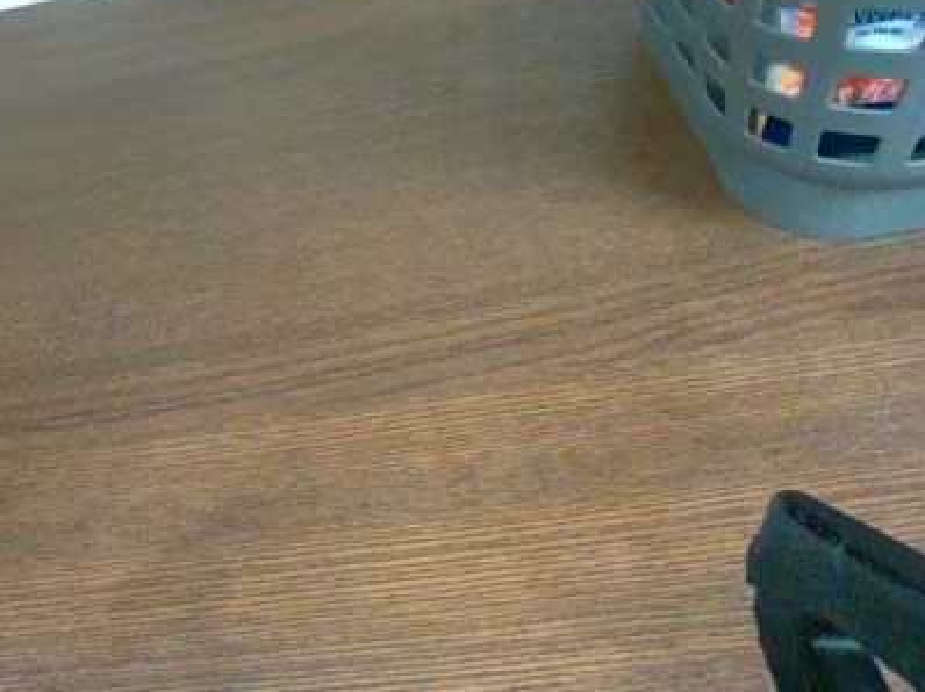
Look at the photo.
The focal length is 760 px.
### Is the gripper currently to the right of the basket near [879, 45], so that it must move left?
No.

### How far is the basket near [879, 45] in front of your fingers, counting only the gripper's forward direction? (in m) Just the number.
0.155

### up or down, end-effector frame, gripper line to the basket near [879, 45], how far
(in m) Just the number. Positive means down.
-0.037

